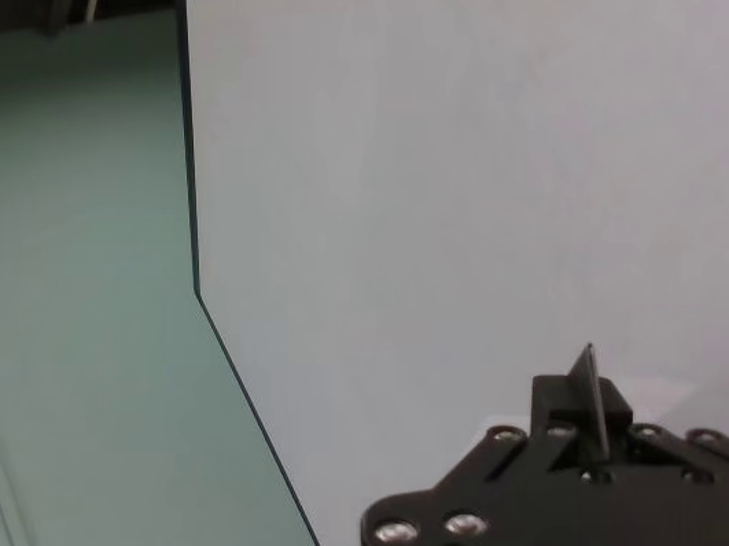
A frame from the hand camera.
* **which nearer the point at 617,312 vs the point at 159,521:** point at 617,312
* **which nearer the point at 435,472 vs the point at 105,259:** point at 435,472
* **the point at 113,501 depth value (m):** 1.51
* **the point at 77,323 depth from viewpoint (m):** 1.66
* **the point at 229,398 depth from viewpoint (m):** 1.65
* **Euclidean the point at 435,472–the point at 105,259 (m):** 1.42
